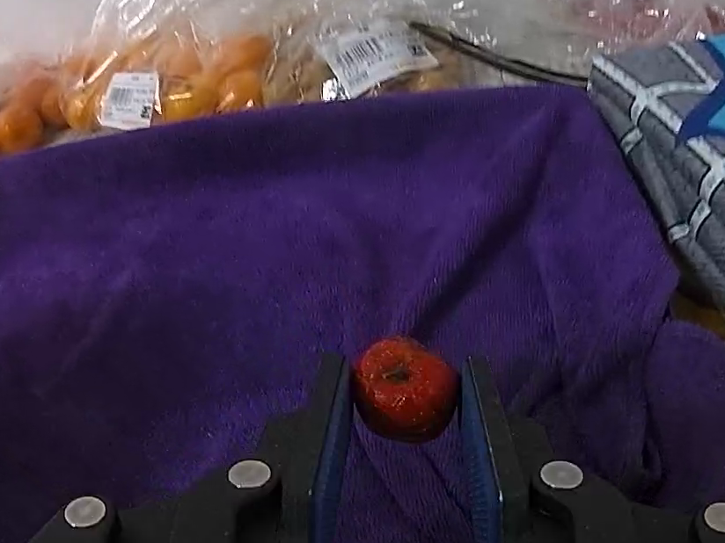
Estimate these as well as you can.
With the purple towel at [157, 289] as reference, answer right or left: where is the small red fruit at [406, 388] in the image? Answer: right
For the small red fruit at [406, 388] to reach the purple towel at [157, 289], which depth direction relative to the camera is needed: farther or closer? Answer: farther
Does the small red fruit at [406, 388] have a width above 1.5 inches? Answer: No
